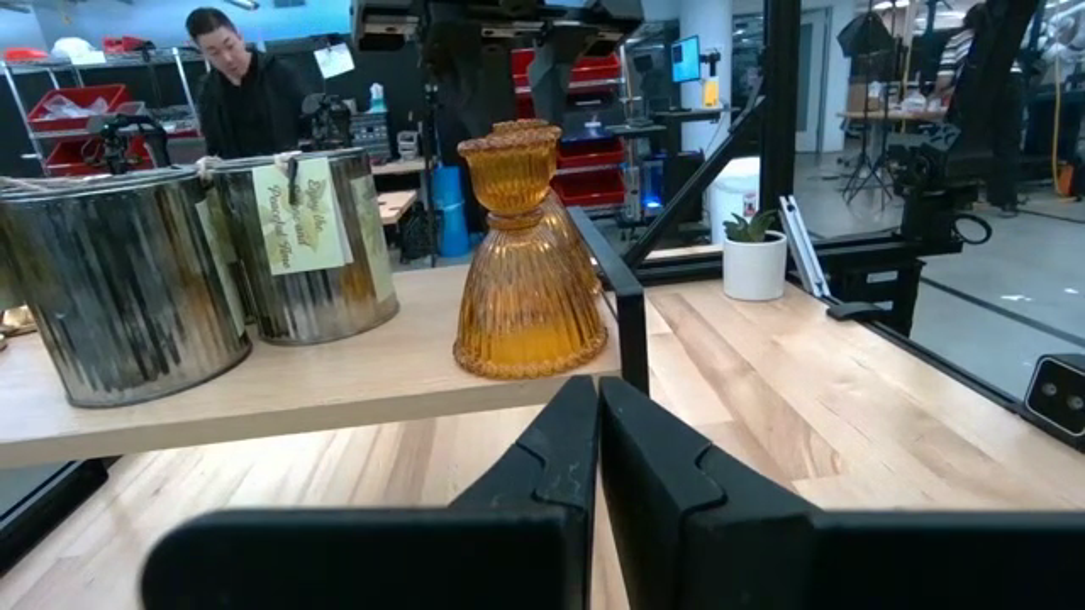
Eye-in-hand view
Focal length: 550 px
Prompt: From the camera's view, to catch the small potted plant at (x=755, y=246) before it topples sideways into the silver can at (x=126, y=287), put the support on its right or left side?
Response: Left.

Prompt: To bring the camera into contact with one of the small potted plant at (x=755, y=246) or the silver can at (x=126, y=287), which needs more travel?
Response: The small potted plant.

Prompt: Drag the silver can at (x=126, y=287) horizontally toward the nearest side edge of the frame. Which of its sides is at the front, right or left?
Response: Left.

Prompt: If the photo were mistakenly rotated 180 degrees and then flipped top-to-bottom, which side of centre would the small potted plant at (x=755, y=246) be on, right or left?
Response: Left.

